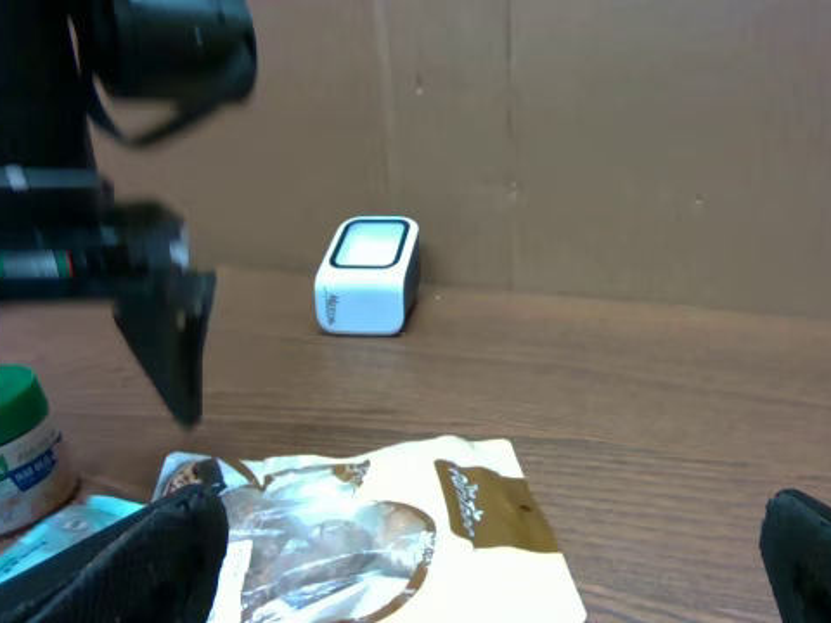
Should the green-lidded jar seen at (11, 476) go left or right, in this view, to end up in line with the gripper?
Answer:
right
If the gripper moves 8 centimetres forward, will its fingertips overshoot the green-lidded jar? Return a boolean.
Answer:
False
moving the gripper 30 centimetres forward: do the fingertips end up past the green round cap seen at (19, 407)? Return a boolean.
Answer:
True
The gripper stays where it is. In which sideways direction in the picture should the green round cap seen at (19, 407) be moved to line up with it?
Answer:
right
